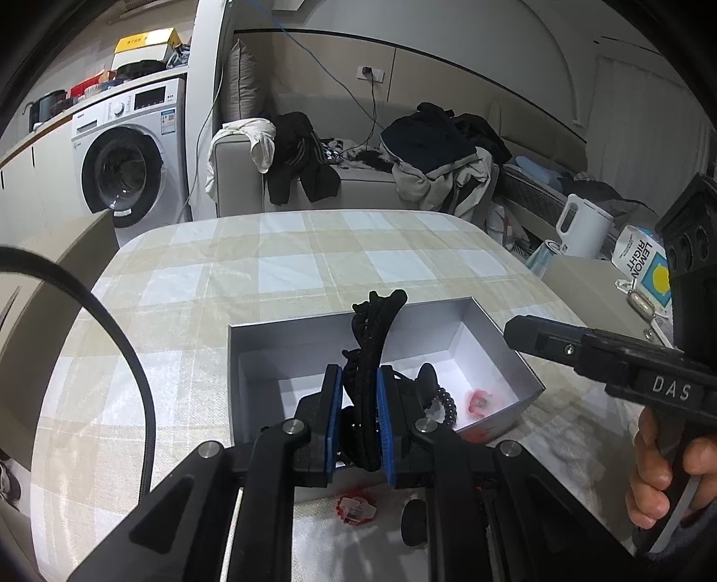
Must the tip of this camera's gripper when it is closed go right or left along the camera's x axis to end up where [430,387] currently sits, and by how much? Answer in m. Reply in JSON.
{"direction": "right", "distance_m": 0.047}

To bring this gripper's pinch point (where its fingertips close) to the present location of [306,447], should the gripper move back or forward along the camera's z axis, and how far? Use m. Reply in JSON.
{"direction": "back", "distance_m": 0.059}

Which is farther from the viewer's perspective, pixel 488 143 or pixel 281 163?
pixel 488 143

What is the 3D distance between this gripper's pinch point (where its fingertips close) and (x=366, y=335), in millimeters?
21

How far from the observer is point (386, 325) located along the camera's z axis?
135 mm

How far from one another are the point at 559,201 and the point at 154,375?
2.033 m

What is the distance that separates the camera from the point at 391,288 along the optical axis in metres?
0.315

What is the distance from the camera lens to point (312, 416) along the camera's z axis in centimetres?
8.5

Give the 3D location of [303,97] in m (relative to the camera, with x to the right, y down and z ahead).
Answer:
(-0.305, -1.153, 1.188)

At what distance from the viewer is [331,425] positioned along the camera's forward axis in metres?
0.079

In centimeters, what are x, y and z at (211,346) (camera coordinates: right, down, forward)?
(-12.9, 3.6, 21.6)

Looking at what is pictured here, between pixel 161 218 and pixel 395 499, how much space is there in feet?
4.304

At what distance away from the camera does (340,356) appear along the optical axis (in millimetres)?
202

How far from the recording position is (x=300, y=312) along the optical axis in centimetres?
26.5

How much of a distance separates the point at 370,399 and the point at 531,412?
7.20 inches

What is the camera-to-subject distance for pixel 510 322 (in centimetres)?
13.1

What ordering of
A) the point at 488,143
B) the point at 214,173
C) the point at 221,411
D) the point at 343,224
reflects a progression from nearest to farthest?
the point at 221,411 → the point at 343,224 → the point at 214,173 → the point at 488,143

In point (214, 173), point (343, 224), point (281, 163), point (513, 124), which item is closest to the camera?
point (343, 224)

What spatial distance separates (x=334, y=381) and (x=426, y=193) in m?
1.154

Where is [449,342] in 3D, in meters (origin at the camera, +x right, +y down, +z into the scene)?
(0.081, 0.032, 0.236)

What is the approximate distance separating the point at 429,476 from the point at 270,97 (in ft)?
5.513

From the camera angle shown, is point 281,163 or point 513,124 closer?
point 281,163

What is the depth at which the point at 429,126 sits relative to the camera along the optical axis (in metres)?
1.084

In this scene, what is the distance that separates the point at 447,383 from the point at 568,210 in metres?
0.886

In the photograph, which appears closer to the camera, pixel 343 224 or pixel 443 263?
pixel 443 263

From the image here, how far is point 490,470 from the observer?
0.061m

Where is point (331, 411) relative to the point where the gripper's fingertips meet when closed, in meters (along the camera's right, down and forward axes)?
(-0.009, 0.000, -0.044)
